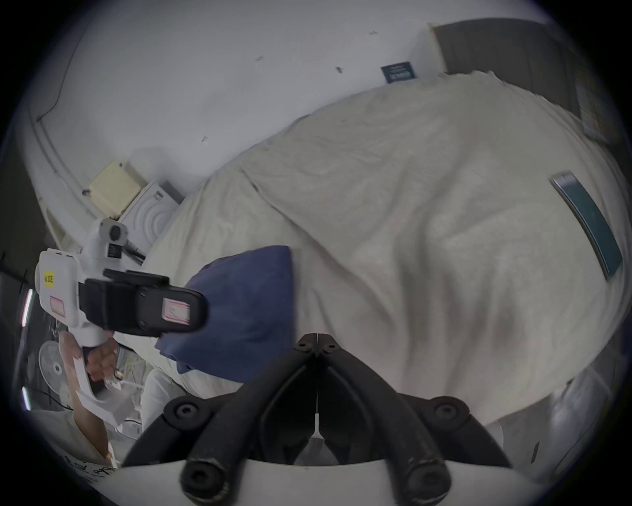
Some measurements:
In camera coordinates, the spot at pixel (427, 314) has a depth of 13.3 centimetres.
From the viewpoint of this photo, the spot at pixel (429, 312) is 13.3 centimetres away.
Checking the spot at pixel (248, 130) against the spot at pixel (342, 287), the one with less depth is the spot at pixel (342, 287).
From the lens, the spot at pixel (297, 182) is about 35.7 centimetres away.
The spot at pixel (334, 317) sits 17.5 centimetres from the camera.
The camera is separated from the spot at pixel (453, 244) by 15.0 centimetres.
